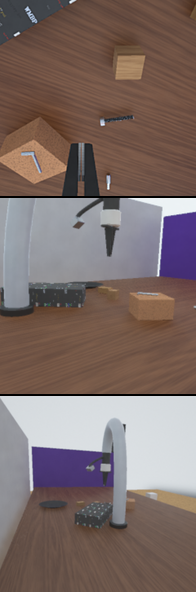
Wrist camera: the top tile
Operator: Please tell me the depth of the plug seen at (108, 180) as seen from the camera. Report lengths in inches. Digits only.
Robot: 17.3
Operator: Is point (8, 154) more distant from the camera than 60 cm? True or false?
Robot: False.
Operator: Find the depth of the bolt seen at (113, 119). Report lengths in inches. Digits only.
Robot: 13.2
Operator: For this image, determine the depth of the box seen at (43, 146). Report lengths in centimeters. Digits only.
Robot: 30.2
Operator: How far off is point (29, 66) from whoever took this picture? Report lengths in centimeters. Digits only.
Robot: 27.9
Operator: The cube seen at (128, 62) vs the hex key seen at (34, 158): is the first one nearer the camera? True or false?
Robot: True.
